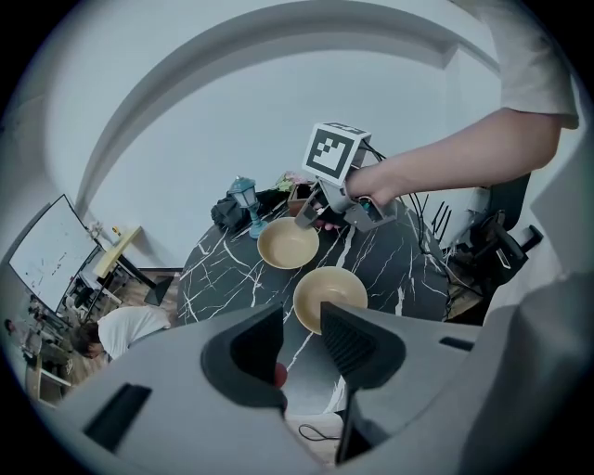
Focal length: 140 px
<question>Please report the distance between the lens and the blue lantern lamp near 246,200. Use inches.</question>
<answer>13.9 inches</answer>
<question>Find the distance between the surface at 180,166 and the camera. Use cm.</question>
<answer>61.9 centimeters</answer>
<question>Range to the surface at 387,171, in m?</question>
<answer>0.163 meters</answer>
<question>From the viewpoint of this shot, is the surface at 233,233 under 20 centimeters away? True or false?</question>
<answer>False</answer>
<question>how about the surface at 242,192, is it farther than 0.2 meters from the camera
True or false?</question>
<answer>True</answer>
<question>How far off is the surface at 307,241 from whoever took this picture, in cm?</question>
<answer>28.4 centimeters</answer>
